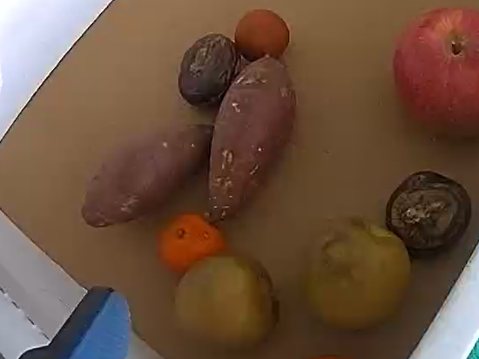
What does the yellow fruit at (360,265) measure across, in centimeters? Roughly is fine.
4 centimetres.
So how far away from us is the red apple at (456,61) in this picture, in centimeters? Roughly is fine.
25 centimetres.
